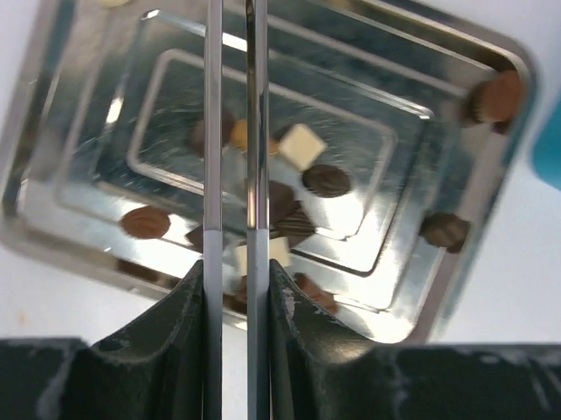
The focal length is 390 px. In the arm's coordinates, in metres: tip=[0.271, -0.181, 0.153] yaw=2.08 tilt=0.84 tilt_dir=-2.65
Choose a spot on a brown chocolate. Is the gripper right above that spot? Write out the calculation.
Brown chocolate: pixel (325, 180)
Going straight down, the gripper lands at: (236, 235)
Error right in the picture ≈ 0.063 m
Error up in the picture ≈ 0.039 m
Picture right, in the arm's axes = (cos(yaw), sin(yaw)) = (cos(2.08), sin(2.08)) = (-0.487, 0.873)
Picture up, in the arm's axes = (-sin(yaw), cos(yaw)) = (-0.873, -0.487)
Move = error right * picture right + error up * picture up = 0.063 * (-0.487, 0.873) + 0.039 * (-0.873, -0.487) = (-0.065, 0.036) m
Target = tip + move = (0.271, -0.181) + (-0.065, 0.036) = (0.206, -0.145) m
Distance to move = sqrt((-0.065)^2 + 0.036^2) = 0.074 m
Lined up (within 0.02 m)? 0.074 >= 0.02, so no
